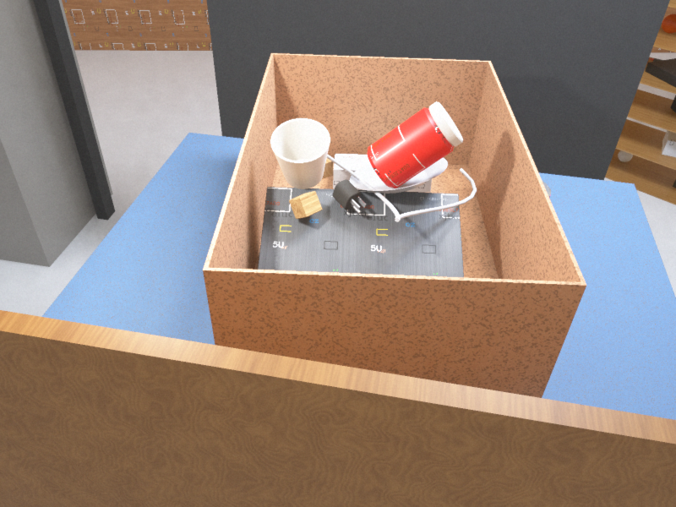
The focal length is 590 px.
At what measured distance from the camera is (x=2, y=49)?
159.2cm

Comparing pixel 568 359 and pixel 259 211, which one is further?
pixel 259 211

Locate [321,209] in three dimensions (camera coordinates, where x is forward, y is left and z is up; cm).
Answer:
(85.4, 2.4, 6.4)

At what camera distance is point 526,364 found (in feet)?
2.281

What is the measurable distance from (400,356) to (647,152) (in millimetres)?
2061

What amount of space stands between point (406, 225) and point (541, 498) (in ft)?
1.554

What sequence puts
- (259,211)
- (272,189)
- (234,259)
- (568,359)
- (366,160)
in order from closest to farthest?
(234,259)
(568,359)
(272,189)
(259,211)
(366,160)

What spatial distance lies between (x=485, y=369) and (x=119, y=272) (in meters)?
0.583

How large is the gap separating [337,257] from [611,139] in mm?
845

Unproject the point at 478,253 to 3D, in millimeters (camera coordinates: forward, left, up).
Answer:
(991, -236, 1)

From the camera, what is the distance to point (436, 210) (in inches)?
33.23

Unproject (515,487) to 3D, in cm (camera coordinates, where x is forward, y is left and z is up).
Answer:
(45.8, -13.8, -18.2)

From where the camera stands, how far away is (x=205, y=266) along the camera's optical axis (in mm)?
621

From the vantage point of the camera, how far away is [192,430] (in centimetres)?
49.4

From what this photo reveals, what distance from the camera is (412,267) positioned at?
838mm

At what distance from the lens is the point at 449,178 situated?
116.8 cm

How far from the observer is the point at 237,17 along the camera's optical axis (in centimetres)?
132.9

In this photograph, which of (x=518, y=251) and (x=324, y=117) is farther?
(x=324, y=117)

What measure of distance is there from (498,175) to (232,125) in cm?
78.7

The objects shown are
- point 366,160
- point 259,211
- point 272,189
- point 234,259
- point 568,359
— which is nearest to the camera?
point 234,259

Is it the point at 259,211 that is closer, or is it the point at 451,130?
the point at 451,130

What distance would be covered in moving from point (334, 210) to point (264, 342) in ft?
0.882

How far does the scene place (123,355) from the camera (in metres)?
0.445
